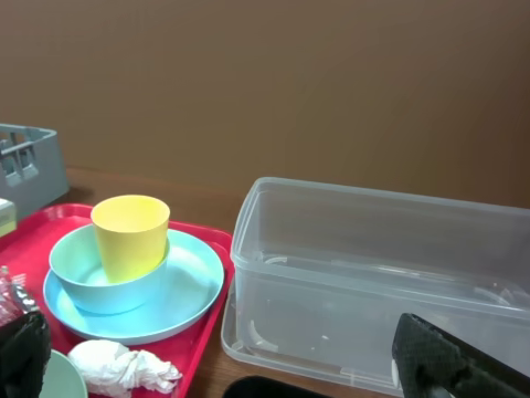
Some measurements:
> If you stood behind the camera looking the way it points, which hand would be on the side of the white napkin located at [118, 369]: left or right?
Left
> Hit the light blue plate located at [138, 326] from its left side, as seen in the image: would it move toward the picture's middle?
Yes
